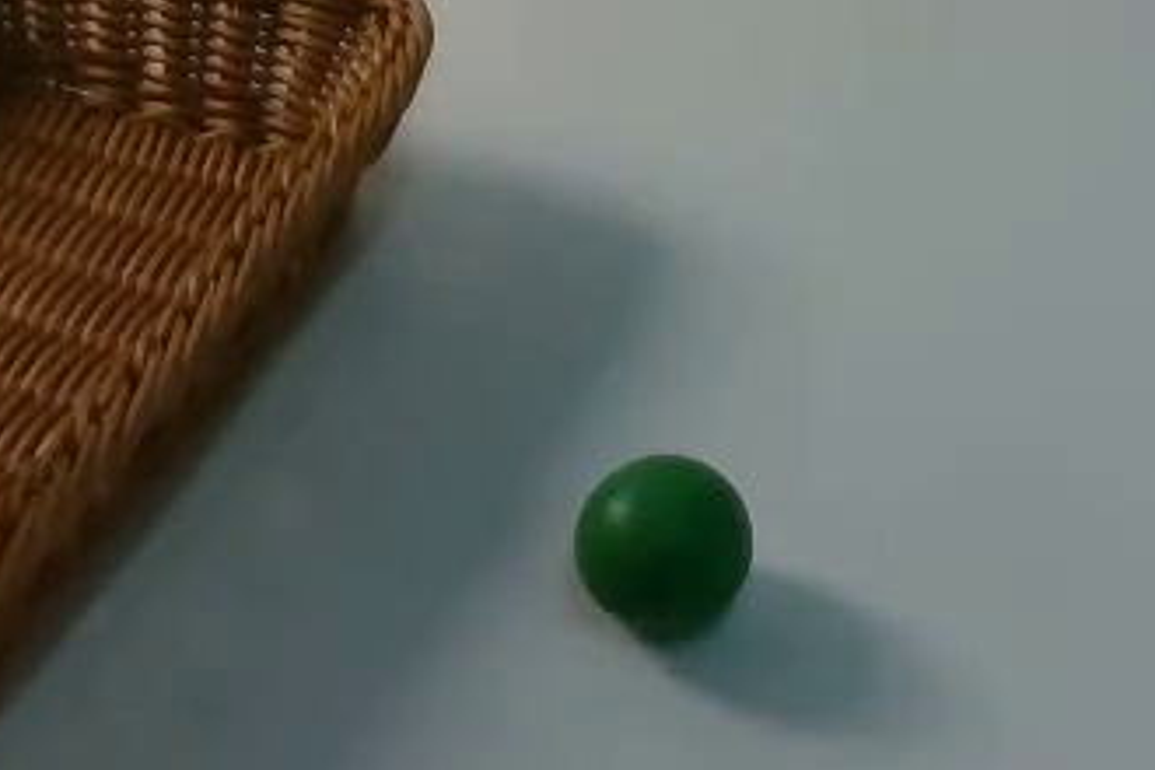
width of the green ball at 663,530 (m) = 0.043
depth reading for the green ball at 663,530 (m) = 0.516
